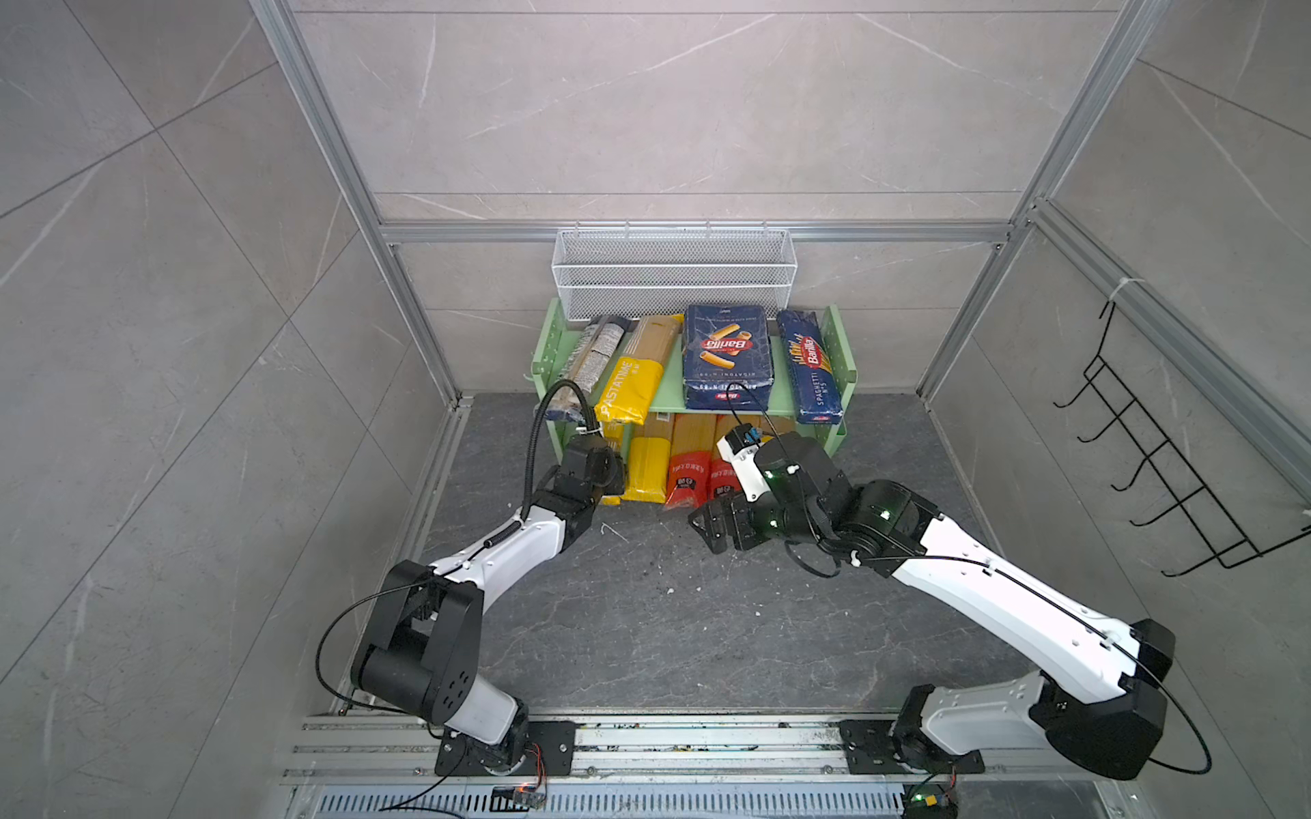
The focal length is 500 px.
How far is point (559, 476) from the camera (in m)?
0.70
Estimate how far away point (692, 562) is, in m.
0.95
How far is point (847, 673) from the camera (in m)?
0.83
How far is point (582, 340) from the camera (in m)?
0.90
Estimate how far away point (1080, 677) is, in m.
0.41
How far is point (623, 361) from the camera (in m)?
0.86
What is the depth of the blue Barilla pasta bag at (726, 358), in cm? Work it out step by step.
Physical size ≈ 14.7 cm
Edge pixels: (681, 358), (771, 358)
Size in the image = 771 - 681 = 90 px
Depth = focal length × physical size / size in the image = 500 × 14.7 / 90 = 81.7 cm
